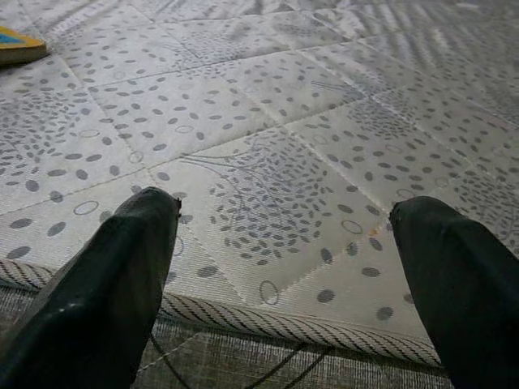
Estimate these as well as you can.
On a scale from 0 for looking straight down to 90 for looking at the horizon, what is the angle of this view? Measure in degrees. 45°
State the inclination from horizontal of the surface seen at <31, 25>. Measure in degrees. 0°
